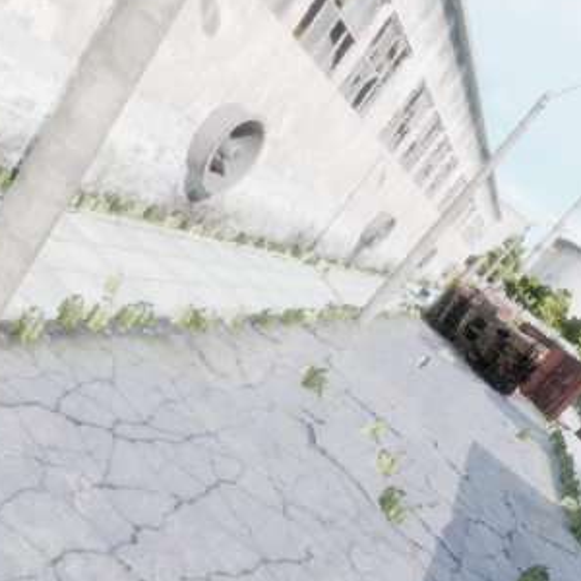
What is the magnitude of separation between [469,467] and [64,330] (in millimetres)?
10636

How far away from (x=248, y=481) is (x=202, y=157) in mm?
8992

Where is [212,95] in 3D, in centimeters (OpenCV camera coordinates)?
(-184, -433, 1402)

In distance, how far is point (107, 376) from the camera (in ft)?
24.0

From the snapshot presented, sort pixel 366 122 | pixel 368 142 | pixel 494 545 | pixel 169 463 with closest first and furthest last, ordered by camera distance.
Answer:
pixel 169 463 < pixel 494 545 < pixel 366 122 < pixel 368 142

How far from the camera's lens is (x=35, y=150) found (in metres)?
4.99

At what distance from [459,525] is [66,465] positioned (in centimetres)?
762

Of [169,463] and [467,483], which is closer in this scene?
[169,463]

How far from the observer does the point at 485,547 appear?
10934 mm

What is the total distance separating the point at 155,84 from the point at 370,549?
930 cm

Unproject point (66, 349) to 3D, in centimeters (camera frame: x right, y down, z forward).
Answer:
(-273, 73, 722)

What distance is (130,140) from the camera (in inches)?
501

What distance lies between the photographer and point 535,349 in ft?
94.0

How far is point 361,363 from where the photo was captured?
16.7 meters

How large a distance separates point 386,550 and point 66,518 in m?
4.88

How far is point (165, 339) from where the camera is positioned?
944cm

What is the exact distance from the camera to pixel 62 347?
7196 millimetres

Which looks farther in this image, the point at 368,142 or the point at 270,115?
the point at 368,142

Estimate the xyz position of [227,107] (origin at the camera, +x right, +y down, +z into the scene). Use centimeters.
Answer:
(-155, -423, 1459)

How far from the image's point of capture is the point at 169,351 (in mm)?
9162

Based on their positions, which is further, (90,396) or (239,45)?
(239,45)

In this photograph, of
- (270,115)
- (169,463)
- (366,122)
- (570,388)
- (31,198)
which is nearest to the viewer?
(31,198)

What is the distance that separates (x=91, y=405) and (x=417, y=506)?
20.4 feet
